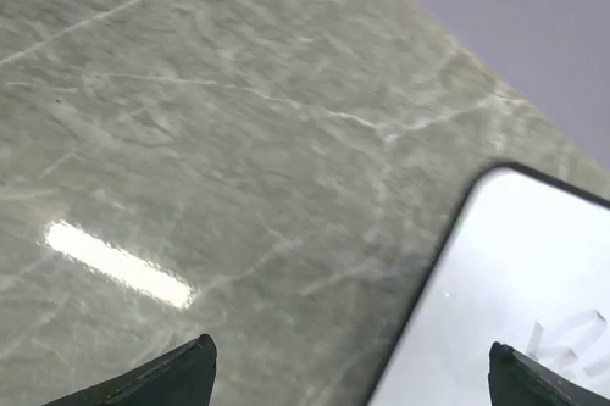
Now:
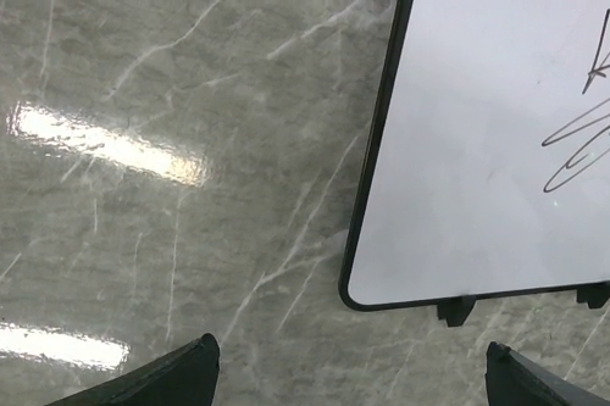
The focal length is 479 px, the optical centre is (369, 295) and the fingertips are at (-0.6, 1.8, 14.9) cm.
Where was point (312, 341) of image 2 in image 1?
out of view
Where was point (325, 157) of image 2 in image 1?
[329, 369]
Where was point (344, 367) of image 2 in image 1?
out of view
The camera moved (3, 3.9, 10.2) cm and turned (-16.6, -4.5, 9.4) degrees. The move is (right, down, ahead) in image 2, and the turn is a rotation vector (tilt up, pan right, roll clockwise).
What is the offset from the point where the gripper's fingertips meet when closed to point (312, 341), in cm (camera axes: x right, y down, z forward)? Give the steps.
Same point in image 1: out of view, so can't triangulate
Depth by eye ≈ 35.1 cm
Right of the camera = (x − centre x) × depth ÷ focal length = (312 − 369) × 35.1 ÷ 479 = -4.2 cm
Down from the camera = (y − centre y) × depth ÷ focal length = (341 − 295) × 35.1 ÷ 479 = 3.4 cm
Offset = (right, down, depth) − fingertips = (-4.2, 3.4, 35.1) − (-0.6, 1.8, 14.9) = (-3.6, 1.6, 20.2) cm
If I closed now, would that point be between the fingertips? no
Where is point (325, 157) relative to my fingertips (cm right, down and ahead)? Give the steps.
Same point in image 1: (329, 369)
Lens distortion: small
Corrected for the turn = (329, 369) rotated by (16.6, 4.5, -9.4) degrees = (368, 232)
Disparity in y = 232 − 157 = 75 px
Pixels from centre = 232 − 295 = -63 px
Depth = (focal length × move down − pixels from centre × move ahead) ÷ disparity = (479 × 3.9 − (-63) × 10.2) ÷ 75 = (1868.1 − (-642.6)) ÷ 75 = 2510.7 ÷ 75 = 33.5 cm
Right of the camera = (x − centre x) × depth ÷ focal length = (325 − 369) × 33.5 ÷ 479 = -3.1 cm
Down from the camera = (y − centre y) × depth ÷ focal length = (157 − 295) × 33.5 ÷ 479 = -9.7 cm
Offset = (right, down, depth) − fingertips = (-3.1, -9.7, 33.5) − (-0.6, 1.8, 14.9) = (-2.5, -11.5, 18.6) cm
If I closed now, would that point be between the fingertips? no
